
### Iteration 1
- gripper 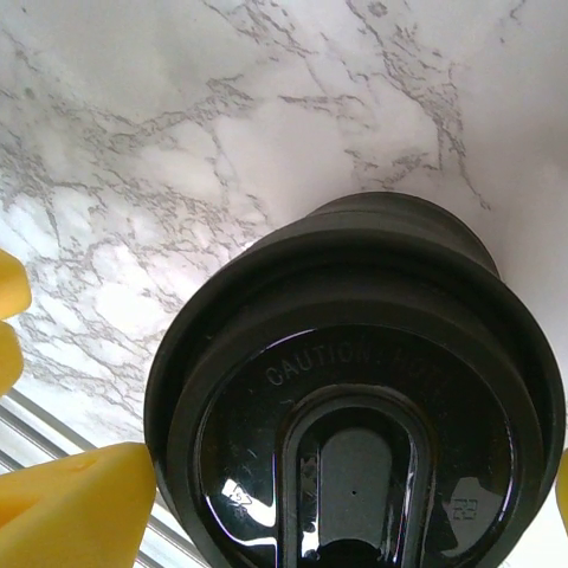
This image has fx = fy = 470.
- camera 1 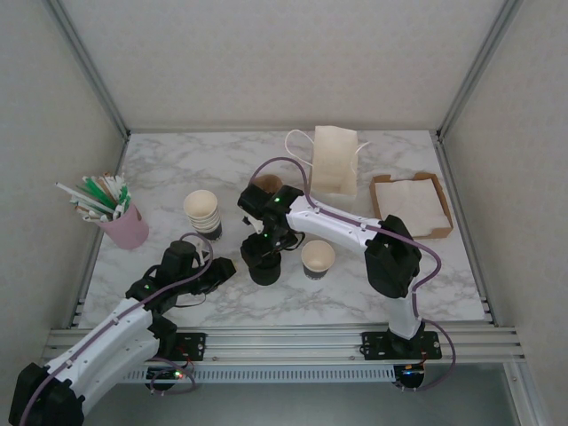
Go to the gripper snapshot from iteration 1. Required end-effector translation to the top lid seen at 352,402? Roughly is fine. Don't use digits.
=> left by zero millimetres, then up by nineteen millimetres, then back by four millimetres

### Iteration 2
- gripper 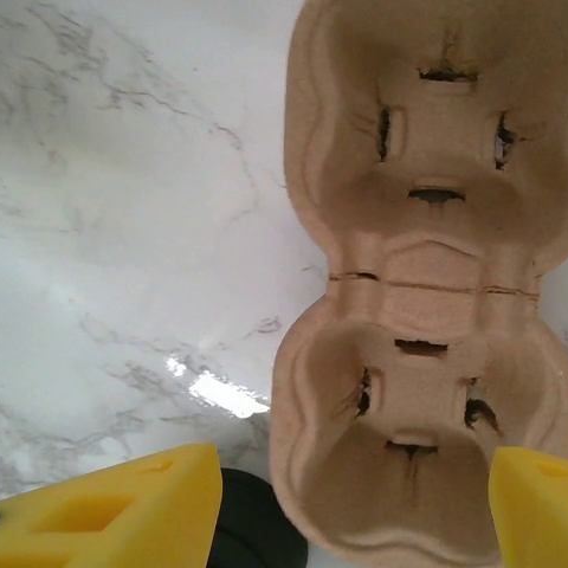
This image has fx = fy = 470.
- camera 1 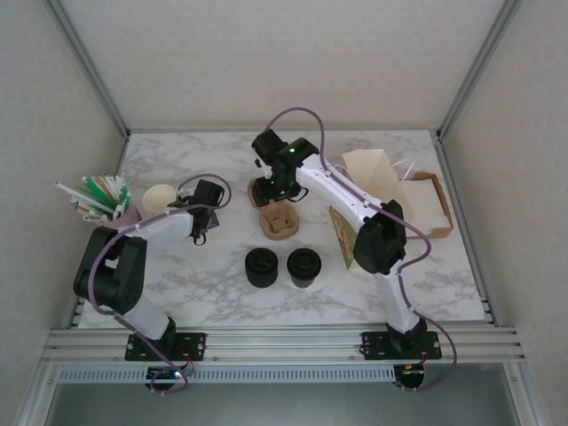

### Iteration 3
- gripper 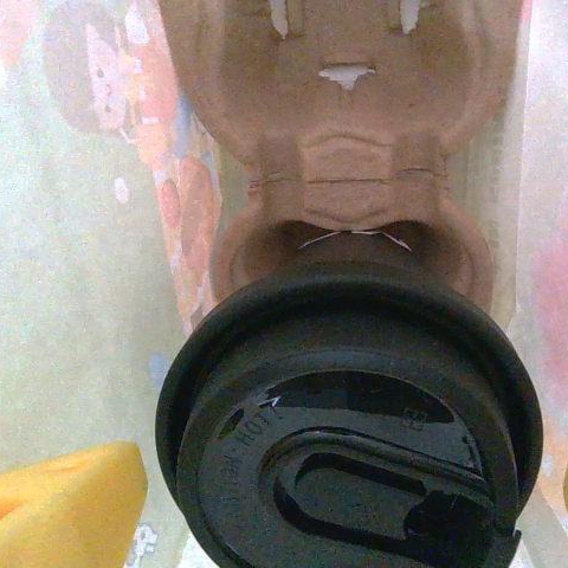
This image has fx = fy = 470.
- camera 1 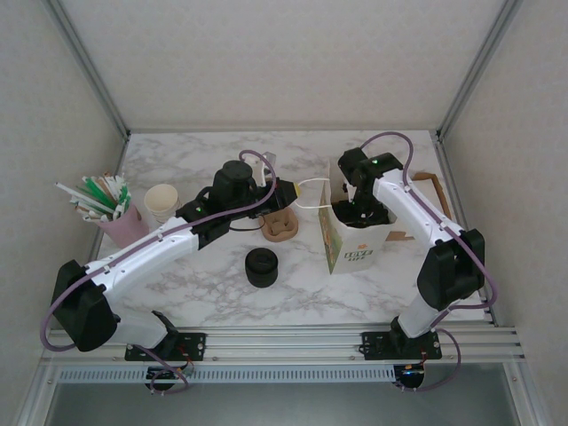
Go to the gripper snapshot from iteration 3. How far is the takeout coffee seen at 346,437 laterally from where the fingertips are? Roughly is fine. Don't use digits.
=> left by two millimetres
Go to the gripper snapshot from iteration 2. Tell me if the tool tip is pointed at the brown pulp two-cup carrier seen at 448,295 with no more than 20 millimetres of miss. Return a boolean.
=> false
